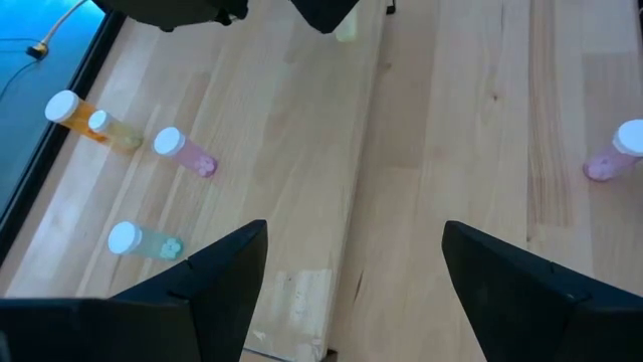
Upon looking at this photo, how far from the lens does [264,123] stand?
342 mm

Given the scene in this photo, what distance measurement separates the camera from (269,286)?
27.8 centimetres

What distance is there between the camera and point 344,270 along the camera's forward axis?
1.015 feet

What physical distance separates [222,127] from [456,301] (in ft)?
0.945

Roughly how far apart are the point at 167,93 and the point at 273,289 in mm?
344

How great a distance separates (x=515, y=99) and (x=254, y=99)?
272mm

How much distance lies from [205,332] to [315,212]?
8.92 inches

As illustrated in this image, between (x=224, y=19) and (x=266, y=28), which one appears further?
(x=266, y=28)

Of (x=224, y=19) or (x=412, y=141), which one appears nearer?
(x=224, y=19)

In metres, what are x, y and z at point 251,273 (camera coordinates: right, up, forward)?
(-0.020, -0.025, 0.091)

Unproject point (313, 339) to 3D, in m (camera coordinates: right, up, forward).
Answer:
(-0.008, -0.121, 0.252)

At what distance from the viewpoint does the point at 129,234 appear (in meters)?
0.262

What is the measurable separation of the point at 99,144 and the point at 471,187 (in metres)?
0.496

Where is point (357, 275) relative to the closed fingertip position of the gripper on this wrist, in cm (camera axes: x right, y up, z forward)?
(2.1, -6.6, 19.6)

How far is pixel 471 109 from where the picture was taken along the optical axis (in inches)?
13.13

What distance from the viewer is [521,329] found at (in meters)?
0.070

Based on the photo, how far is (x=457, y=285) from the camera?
0.318 feet

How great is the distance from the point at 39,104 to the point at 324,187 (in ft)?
1.790

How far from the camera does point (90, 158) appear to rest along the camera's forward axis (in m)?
0.462

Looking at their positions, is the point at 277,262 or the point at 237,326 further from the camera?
the point at 277,262

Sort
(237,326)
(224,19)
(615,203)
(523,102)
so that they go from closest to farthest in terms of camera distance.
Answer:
1. (237,326)
2. (224,19)
3. (615,203)
4. (523,102)

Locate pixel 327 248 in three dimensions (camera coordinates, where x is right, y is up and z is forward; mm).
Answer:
(2, -55, 276)

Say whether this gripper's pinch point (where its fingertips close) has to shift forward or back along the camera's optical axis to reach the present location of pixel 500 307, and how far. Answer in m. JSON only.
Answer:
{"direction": "back", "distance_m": 0.033}

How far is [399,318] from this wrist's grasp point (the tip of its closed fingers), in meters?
0.206

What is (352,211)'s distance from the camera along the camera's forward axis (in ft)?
0.977

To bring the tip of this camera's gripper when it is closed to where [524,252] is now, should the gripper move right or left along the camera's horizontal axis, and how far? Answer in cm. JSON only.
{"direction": "right", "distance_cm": 4.1}

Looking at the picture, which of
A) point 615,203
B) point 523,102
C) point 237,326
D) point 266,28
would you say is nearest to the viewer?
point 237,326
